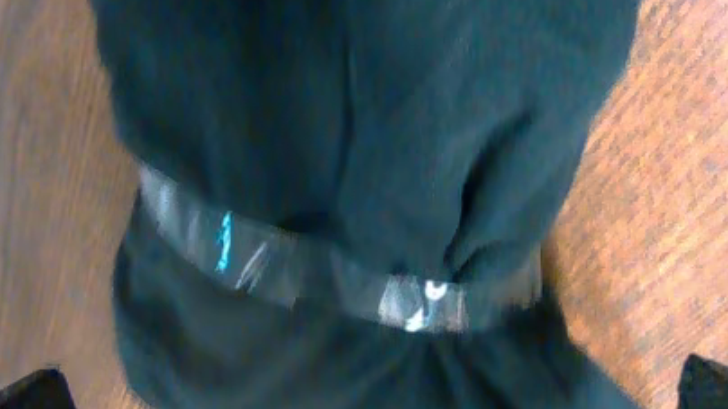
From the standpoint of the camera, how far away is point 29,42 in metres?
0.180

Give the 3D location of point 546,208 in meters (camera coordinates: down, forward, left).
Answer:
(0.001, 0.129, -0.040)

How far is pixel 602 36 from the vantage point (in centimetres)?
11.2

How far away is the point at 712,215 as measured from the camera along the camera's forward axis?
121mm

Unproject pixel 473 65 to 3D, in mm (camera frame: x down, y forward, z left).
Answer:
(-27, 113, -21)

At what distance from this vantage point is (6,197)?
8.44 inches

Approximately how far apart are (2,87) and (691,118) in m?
0.204

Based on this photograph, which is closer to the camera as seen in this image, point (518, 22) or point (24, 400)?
point (24, 400)

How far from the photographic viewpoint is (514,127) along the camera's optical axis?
0.386 ft

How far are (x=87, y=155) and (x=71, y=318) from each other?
0.244 ft

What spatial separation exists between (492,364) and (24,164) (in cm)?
17.2

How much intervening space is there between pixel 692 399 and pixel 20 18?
200mm

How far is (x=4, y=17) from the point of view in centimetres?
18.1

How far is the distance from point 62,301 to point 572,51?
0.205 meters

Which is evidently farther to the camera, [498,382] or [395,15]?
[498,382]

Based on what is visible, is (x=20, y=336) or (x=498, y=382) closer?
(x=498, y=382)

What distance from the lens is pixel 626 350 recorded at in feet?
0.458

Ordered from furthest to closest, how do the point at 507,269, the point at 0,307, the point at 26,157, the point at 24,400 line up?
the point at 0,307 > the point at 26,157 > the point at 507,269 > the point at 24,400

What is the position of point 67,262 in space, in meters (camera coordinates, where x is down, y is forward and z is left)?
(0.021, 0.214, 0.110)

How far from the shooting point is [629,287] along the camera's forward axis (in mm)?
134

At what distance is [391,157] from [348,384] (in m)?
0.063

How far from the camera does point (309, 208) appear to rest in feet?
0.449

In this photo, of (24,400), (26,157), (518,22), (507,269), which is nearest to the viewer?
(24,400)
